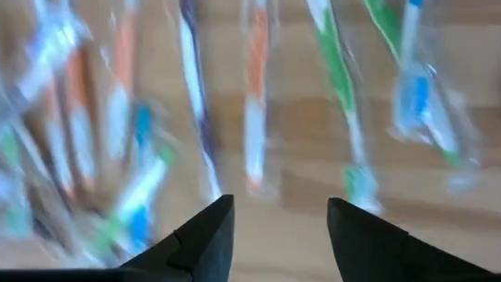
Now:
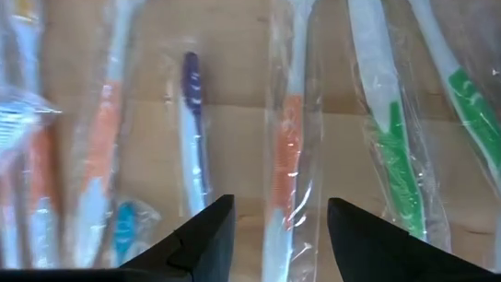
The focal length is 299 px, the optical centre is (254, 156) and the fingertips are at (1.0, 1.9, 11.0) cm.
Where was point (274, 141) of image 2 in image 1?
[248, 48]
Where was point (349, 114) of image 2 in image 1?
[298, 21]
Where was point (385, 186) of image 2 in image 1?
[324, 71]
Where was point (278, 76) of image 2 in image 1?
out of view
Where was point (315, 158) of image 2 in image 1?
[277, 58]
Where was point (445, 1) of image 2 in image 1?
out of view
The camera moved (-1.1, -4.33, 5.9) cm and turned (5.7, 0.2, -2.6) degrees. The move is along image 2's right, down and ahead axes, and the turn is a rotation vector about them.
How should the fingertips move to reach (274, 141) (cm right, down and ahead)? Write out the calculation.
In image 1: (248, 48)
Lens distortion: small
Without the rotation = (248, 48) rotated by (-5.7, -0.2, 2.6) degrees = (251, 80)
Parallax in y = 80 - 141 = -61 px
Pixels from centre = 80 - 156 = -76 px
Depth = (focal length * move down - pixels from centre * move ahead) / parallax = (299 * (-4.33) - (-76) * 5.9) / (-61) = (-1294.67 - (-448.4)) / (-61) = -846.27 / (-61) = 13.9 cm
Right of the camera = (x - centre x) * depth / focal length = (274 - 254) * 13.9 / 299 = 0.9 cm
Down from the camera = (y - centre y) * depth / focal length = (141 - 156) * 13.9 / 299 = -0.7 cm
From the fingertips = (right, down, depth) - fingertips = (0.9, -0.7, 13.9) - (1.0, 1.9, 11.0) = (-0.1, -2.6, 2.9) cm
Is that point where the fingertips would close? no
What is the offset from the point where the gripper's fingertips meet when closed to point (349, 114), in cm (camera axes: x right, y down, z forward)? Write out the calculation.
In image 1: (298, 21)
Lens distortion: small
Without the rotation = (298, 21) rotated by (-5.7, -0.2, 2.6) degrees = (300, 57)
Parallax in y = 57 - 114 = -57 px
Pixels from centre = 57 - 156 = -99 px
Depth = (focal length * move down - pixels from centre * move ahead) / parallax = (299 * (-4.33) - (-99) * 5.9) / (-57) = (-1294.67 - (-584.1)) / (-57) = -710.57 / (-57) = 12.5 cm
Right of the camera = (x - centre x) * depth / focal length = (349 - 254) * 12.5 / 299 = 4.0 cm
Down from the camera = (y - centre y) * depth / focal length = (114 - 156) * 12.5 / 299 = -1.8 cm
From the fingertips = (right, down, depth) - fingertips = (4.0, -1.8, 12.5) - (1.0, 1.9, 11.0) = (3.0, -3.7, 1.5) cm
Is that point where the fingertips would close? no
